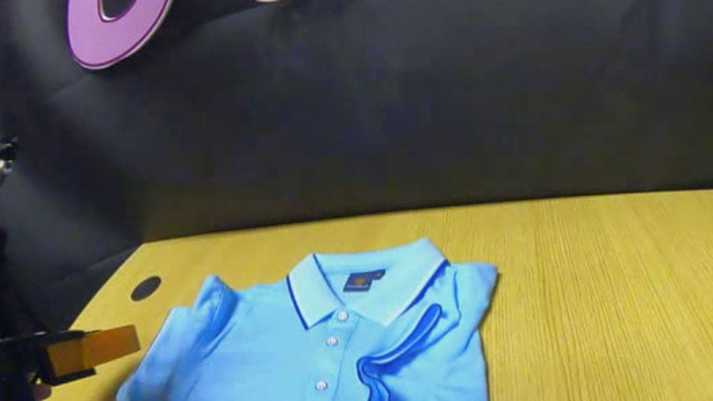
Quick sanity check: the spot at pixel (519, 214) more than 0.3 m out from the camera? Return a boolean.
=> true
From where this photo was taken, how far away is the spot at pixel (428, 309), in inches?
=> 13.5 in
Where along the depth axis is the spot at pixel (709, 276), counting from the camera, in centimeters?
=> 28.8 cm
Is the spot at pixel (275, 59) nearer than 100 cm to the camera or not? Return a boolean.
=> true
